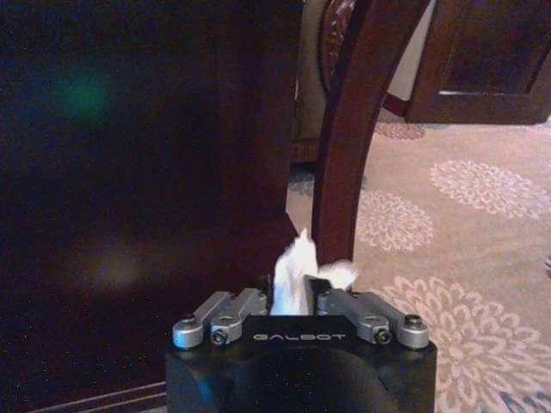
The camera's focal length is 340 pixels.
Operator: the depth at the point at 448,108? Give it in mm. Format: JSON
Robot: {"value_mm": 1835}
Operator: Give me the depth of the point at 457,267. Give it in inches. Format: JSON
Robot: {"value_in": 36.1}
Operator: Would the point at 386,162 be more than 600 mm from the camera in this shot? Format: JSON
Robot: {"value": true}
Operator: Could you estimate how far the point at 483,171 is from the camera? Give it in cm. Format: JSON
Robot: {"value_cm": 140.8}
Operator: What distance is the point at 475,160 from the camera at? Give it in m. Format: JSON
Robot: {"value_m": 1.495}
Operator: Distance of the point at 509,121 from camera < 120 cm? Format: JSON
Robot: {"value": false}
